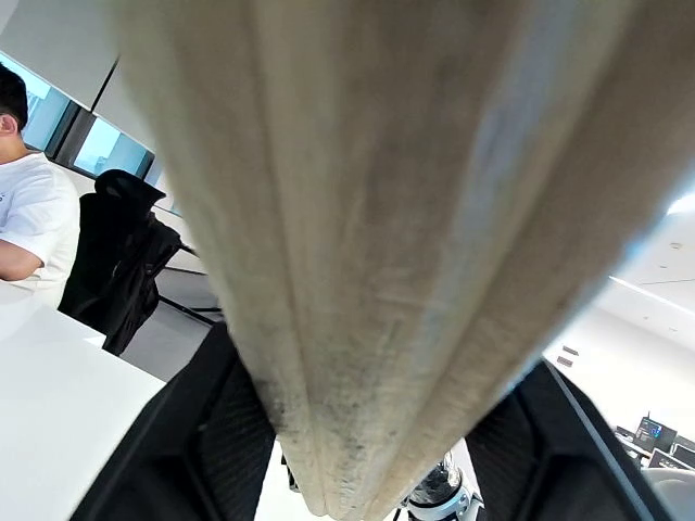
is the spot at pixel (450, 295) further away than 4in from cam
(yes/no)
no
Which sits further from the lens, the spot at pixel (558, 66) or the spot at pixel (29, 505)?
the spot at pixel (29, 505)
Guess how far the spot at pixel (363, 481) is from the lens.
3.4in
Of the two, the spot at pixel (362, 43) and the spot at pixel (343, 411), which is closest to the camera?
the spot at pixel (362, 43)
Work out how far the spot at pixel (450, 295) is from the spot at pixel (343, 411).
1.3in
